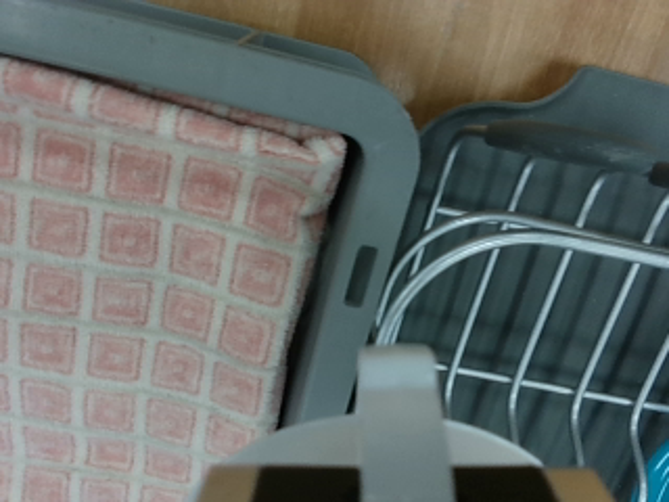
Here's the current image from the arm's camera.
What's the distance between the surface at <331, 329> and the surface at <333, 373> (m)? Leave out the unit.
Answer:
0.016
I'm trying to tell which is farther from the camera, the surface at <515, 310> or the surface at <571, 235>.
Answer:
surface at <515, 310>
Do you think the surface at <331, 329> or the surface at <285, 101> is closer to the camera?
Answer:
surface at <285, 101>
